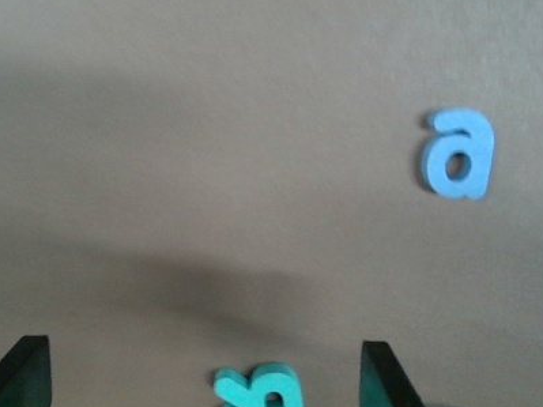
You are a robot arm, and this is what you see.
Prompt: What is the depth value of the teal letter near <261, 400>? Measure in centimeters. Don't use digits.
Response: Twenty-two centimetres.

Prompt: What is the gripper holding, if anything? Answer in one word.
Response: Nothing

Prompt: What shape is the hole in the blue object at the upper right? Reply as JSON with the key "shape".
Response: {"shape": "round"}

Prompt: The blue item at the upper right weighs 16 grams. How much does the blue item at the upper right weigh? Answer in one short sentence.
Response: The blue item weighs 16 grams.

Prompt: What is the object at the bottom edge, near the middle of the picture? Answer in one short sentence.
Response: It is a teal toy letter, partly cut off by the edge of the picture.

